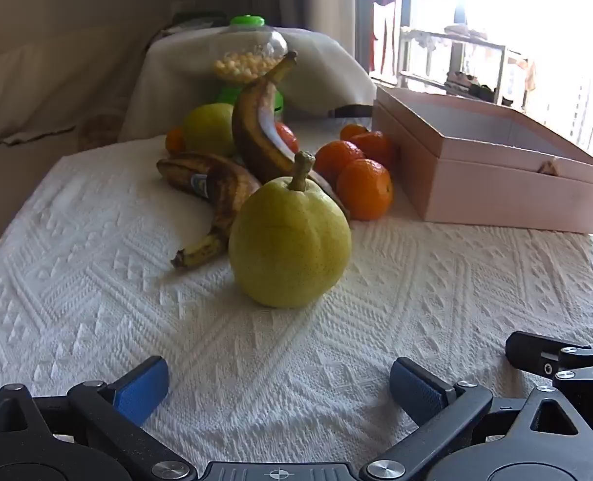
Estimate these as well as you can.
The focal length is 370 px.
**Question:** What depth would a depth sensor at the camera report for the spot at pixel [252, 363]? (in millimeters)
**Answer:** 153 millimeters.

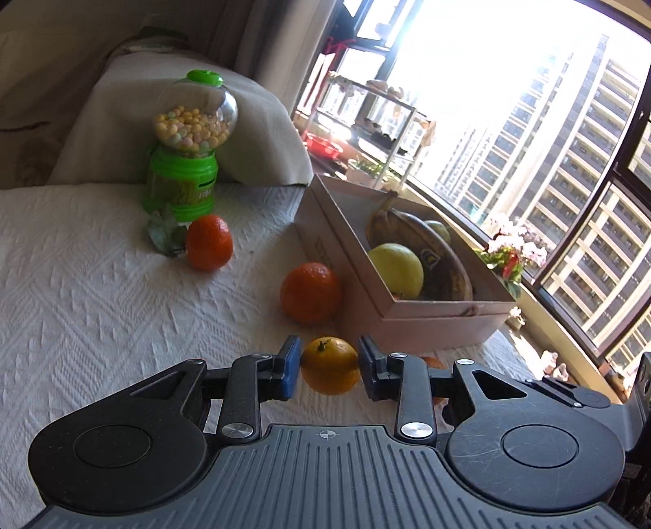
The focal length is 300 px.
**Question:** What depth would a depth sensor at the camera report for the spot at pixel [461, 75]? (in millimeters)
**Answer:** 1865 millimeters.

